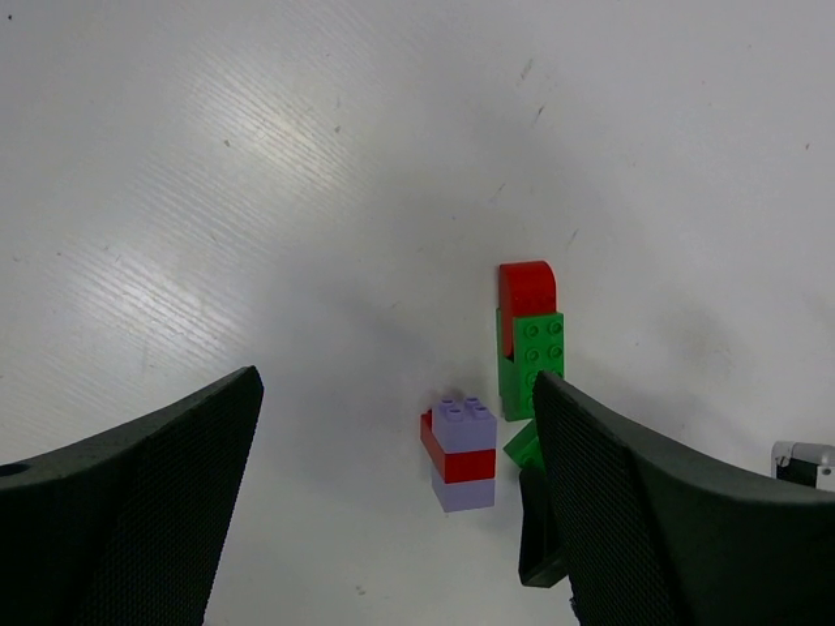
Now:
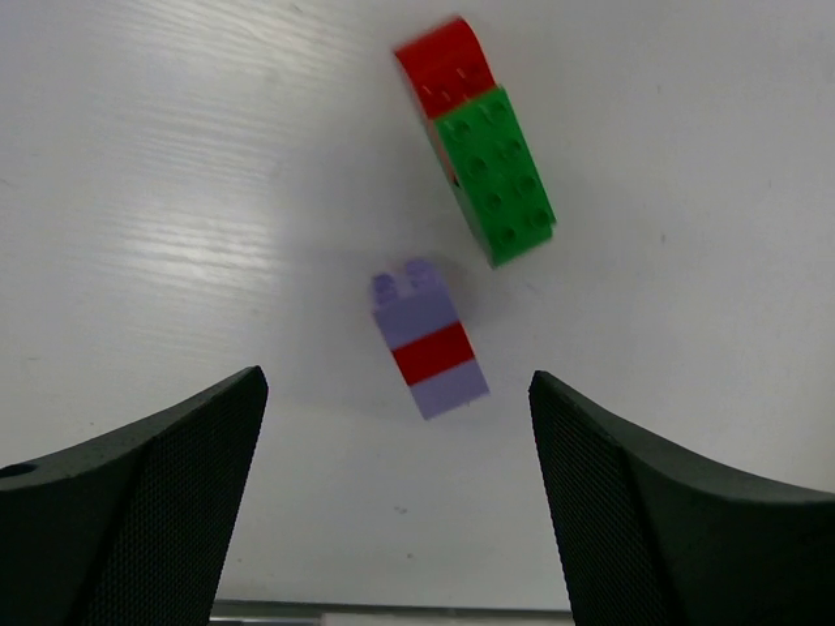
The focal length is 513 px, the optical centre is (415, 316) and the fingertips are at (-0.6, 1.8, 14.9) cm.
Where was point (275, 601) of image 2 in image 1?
out of view
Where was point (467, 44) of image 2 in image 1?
[549, 283]
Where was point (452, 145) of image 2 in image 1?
[523, 337]
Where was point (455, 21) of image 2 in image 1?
[544, 265]
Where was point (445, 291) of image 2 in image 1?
[495, 425]
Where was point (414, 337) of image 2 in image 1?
[461, 449]
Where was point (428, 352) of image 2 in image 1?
[466, 463]
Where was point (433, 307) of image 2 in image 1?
[483, 433]
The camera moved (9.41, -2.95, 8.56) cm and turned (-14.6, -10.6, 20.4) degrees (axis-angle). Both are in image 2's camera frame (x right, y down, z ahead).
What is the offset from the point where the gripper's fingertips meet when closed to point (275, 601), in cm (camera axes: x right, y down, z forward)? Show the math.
Same point in image 1: out of view, so can't triangulate
Depth by eye ~ 33.4 cm
Right of the camera ~ -9.2 cm
Down from the camera ~ 18.9 cm
From the fingertips = (right, down, depth) - fingertips = (-9.2, 18.9, 33.4) - (-0.6, 1.8, 14.9) = (-8.6, 17.1, 18.5) cm
Would closing now pinch that exact spot? no
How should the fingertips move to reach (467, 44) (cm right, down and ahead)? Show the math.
Same point in image 1: (549, 283)
Lens distortion: small
Corrected for the turn = (549, 283) rotated by (14.6, 10.6, -20.4) degrees = (620, 71)
Disparity in x = 620 - 467 = 153 px
Pixels from centre = 620 - 415 = 205 px
Depth = (focal length * move right - pixels from centre * move ahead) / disparity = (513 * 9.41 - 205 * 8.56) / 153 = (4827.33 - 1754.8) / 153 = 3072.53 / 153 = 20.1 cm
Right of the camera ~ 2.1 cm
Down from the camera ~ -10.8 cm
From the fingertips = (right, down, depth) - fingertips = (2.1, -10.8, 20.1) - (-0.6, 1.8, 14.9) = (2.7, -12.6, 5.2) cm
Would closing now pinch that exact spot? no
